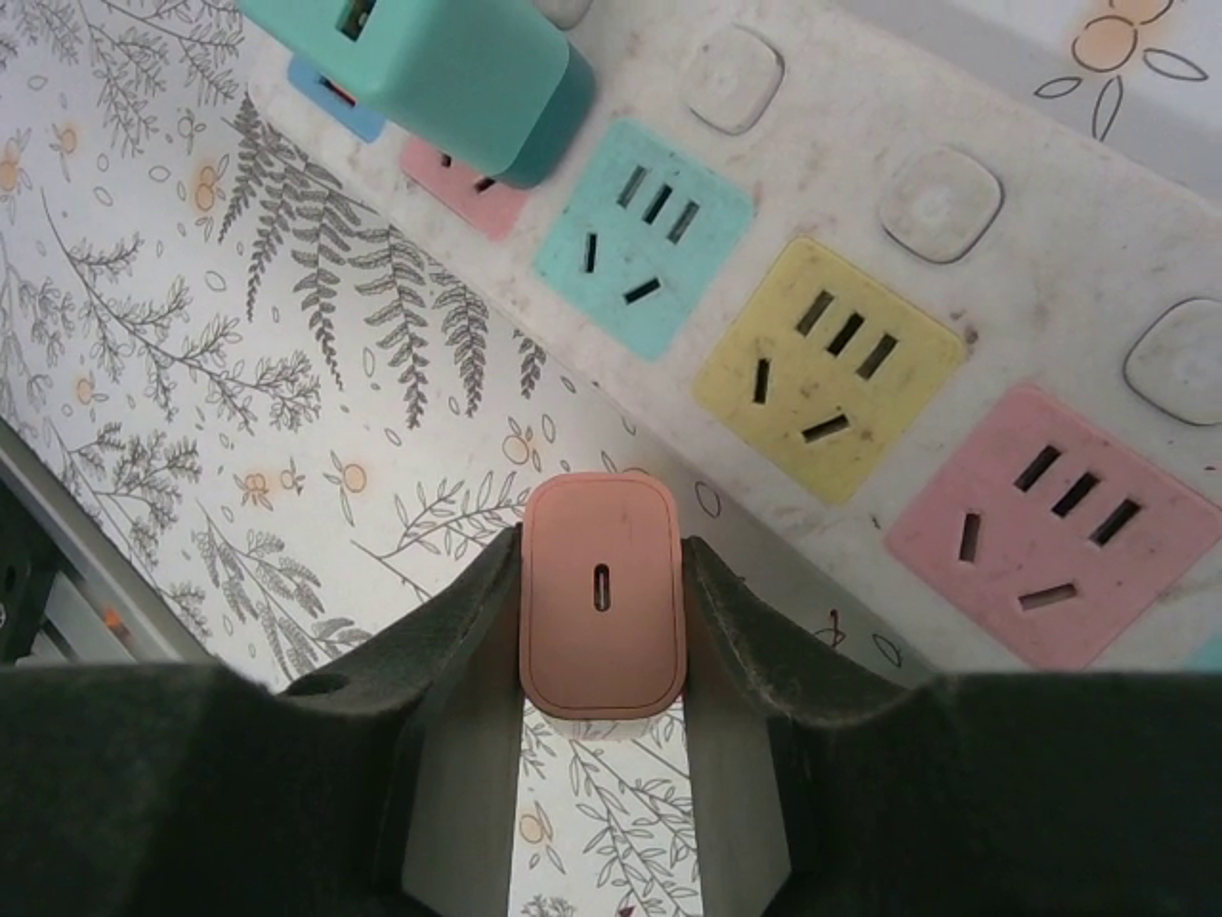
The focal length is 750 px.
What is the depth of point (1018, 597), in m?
0.114
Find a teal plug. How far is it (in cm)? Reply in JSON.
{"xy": [482, 77], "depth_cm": 11.4}
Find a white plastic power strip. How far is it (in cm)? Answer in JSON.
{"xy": [1096, 243], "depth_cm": 10.6}
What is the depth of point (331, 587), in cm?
22.2
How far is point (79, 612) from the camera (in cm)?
28.6
